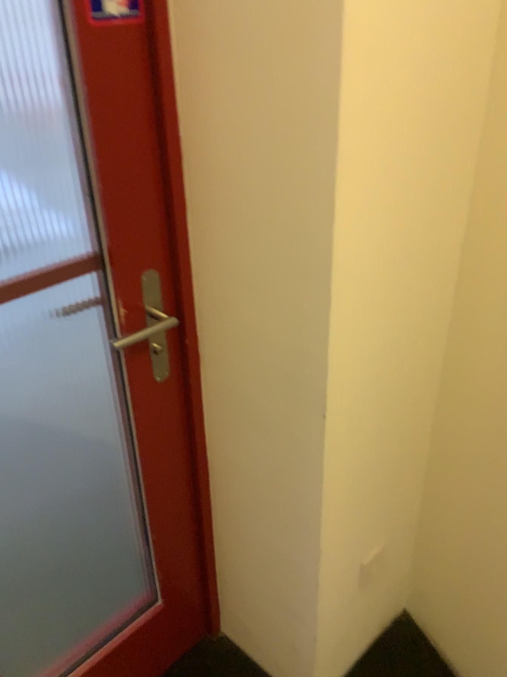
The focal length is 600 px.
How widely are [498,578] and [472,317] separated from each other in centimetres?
55

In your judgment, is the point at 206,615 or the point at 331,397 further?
the point at 206,615

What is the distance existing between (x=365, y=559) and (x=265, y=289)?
75cm

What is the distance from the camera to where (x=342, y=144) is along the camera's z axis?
756 millimetres

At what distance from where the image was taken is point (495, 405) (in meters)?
1.13

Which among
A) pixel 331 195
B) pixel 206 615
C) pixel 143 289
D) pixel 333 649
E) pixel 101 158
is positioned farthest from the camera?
pixel 206 615

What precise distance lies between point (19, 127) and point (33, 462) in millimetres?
1174

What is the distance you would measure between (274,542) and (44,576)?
35.6 inches

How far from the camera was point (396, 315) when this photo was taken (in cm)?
104

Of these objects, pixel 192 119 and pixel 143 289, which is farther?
pixel 143 289

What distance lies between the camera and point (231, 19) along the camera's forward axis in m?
0.79

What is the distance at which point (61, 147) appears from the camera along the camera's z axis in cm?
169

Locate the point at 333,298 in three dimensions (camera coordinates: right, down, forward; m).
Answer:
(0.12, -0.06, 0.87)

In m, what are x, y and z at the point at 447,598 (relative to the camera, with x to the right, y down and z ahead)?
(0.47, 0.62, 1.44)

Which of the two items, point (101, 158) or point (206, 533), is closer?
point (101, 158)

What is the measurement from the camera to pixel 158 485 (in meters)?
1.28

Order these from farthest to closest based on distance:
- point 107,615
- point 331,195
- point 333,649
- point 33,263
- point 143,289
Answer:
point 33,263 > point 107,615 > point 333,649 > point 143,289 > point 331,195

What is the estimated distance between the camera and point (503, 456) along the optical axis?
1139 mm

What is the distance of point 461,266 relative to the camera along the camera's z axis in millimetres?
1120

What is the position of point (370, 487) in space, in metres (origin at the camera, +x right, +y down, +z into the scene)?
(0.24, 0.31, 1.23)

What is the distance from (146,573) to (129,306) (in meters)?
0.94

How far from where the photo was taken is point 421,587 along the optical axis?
155 cm

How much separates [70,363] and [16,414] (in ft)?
1.35
